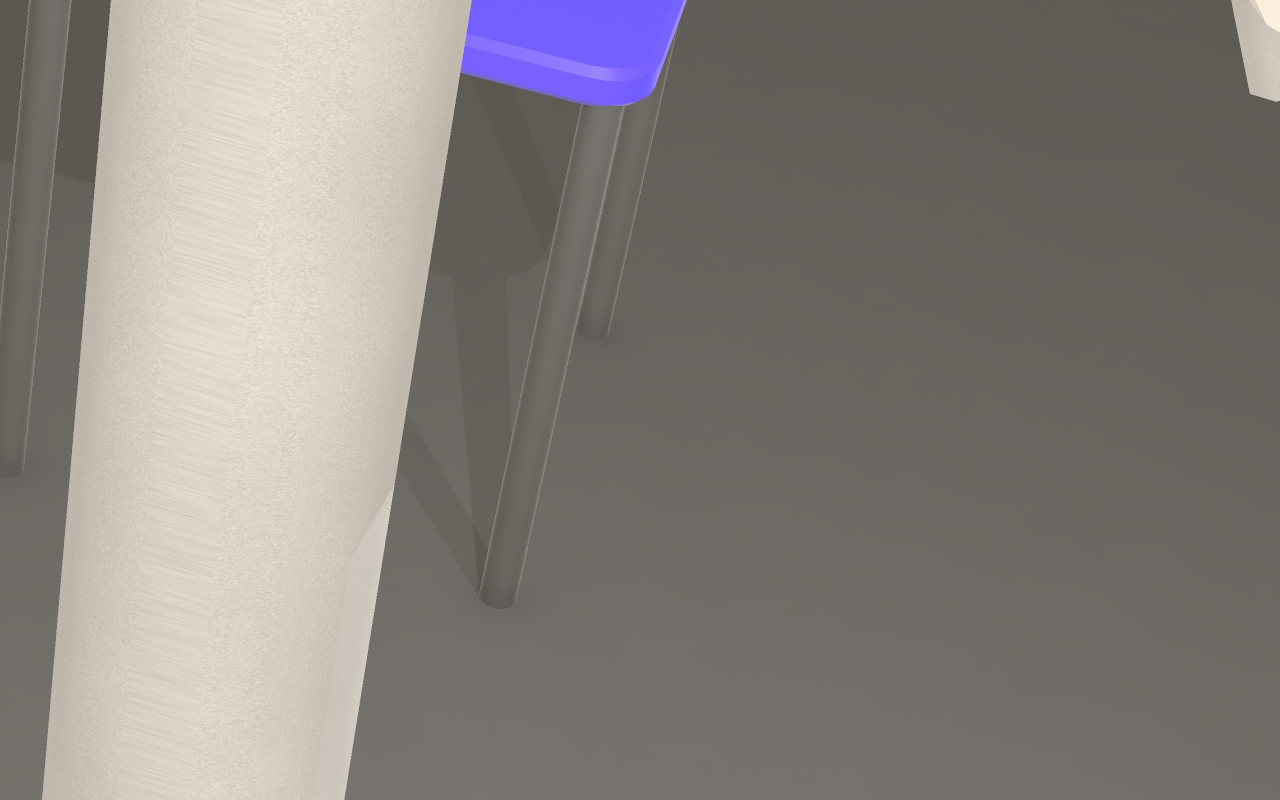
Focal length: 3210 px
the point at (974, 643) z distance from camera ... 2.44 m.
viewer distance to the point at (411, 153) ... 0.66 m.
depth of the point at (1047, 205) ... 3.00 m.
the point at (1047, 205) → the point at (411, 153) length ... 2.39 m.
